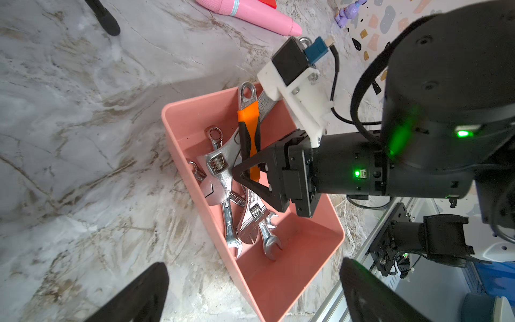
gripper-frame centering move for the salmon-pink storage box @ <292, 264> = 5 centimeters right; 14 centimeters down.
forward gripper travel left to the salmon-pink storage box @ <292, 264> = 10 centimeters.
